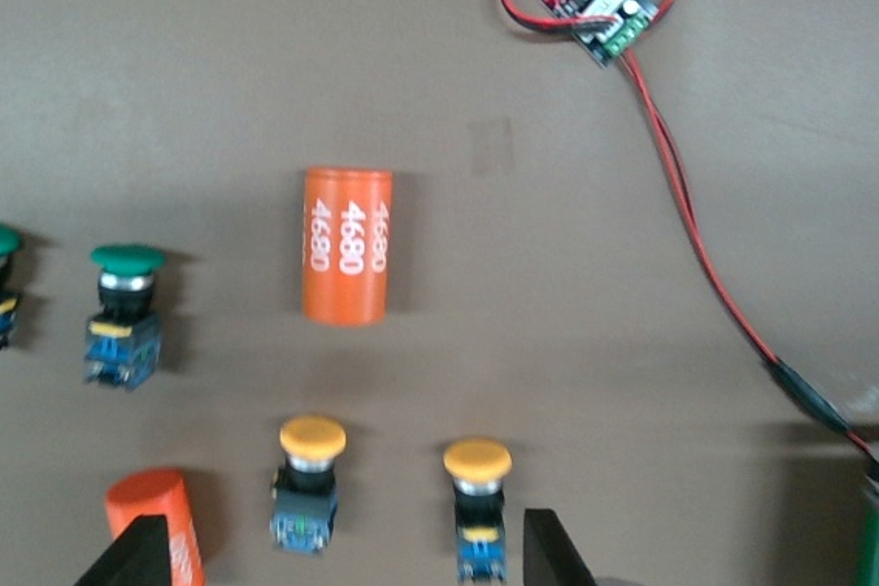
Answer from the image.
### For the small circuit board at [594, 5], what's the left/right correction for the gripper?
right: 4.5 inches

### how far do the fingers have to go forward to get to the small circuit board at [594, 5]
6.0 inches

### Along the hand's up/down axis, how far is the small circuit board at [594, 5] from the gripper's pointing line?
up: 7.7 inches

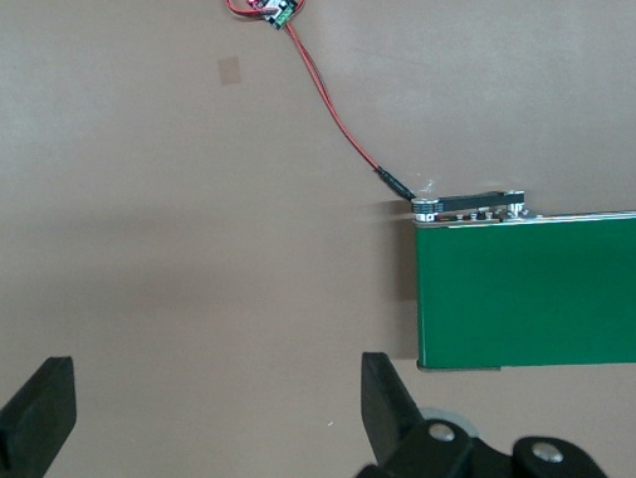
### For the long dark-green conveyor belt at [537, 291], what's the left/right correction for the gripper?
right: 11.7 inches

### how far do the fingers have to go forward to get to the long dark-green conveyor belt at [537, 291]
12.4 inches

